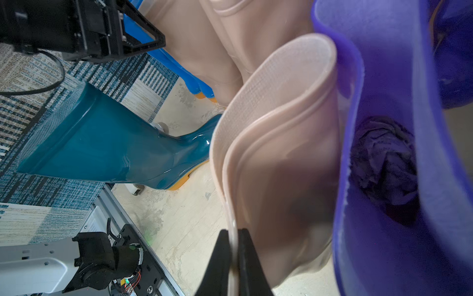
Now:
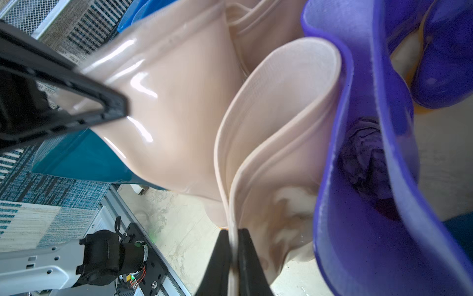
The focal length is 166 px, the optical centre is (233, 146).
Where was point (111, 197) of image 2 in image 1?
[104, 197]
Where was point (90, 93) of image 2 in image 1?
moved
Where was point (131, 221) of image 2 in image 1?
[126, 222]
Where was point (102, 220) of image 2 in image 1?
[95, 221]
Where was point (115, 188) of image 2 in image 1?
[109, 187]
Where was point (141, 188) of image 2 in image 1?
[136, 188]
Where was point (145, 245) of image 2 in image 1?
[140, 247]
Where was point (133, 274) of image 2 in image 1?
[127, 278]
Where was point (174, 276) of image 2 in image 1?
[170, 281]
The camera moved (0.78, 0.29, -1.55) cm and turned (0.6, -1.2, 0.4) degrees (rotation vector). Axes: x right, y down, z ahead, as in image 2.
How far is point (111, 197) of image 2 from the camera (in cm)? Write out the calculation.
Match in image 1: (104, 197)
Lens distortion: small
Without the rotation = (104, 197) rotated by (-0.6, 1.2, -0.4) degrees = (109, 199)
Disparity in x = 109 - 111 = -2 px, too small to triangulate
Depth ~ 61.1 cm
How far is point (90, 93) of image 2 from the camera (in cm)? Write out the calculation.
Match in image 1: it moved, so can't triangulate
Depth ~ 11.6 cm
